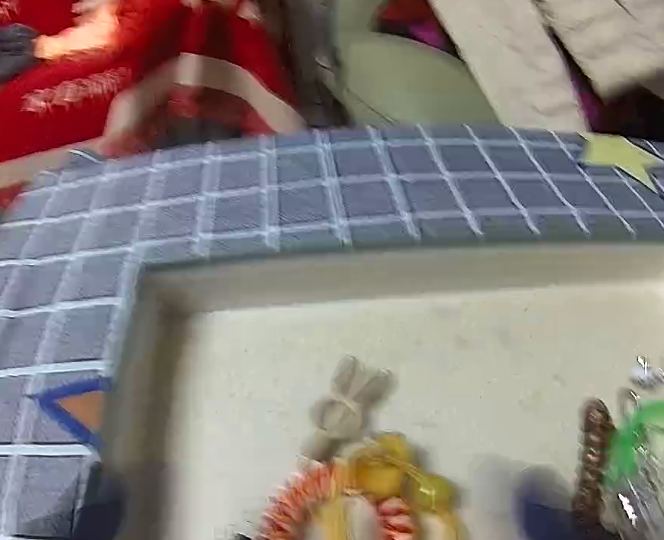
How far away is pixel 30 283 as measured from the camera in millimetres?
238

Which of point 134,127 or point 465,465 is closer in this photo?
point 465,465

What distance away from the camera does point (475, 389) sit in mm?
185

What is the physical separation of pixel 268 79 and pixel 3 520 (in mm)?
749

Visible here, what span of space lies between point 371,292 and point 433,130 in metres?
0.192

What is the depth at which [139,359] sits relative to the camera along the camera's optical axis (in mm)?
175

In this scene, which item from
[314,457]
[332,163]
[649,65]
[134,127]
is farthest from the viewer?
[134,127]

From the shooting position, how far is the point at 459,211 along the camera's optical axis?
0.279 metres

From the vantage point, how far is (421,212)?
0.911 feet

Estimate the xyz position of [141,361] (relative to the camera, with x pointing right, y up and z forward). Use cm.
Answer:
(-7.7, -3.5, 17.6)

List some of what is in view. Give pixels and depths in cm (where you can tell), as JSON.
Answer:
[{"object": "beige rabbit clip", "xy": [349, 405], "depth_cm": 17.7}, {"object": "yellow looped cord", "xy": [414, 538]}]

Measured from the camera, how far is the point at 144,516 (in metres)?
0.141

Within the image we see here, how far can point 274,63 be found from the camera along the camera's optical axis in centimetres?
74.7

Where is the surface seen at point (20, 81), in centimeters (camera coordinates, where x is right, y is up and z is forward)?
(-68.7, 45.3, 83.1)

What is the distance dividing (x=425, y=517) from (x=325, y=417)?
54 mm

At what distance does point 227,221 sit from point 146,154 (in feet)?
0.398

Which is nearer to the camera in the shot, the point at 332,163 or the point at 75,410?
the point at 75,410

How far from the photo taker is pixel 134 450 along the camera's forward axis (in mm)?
153
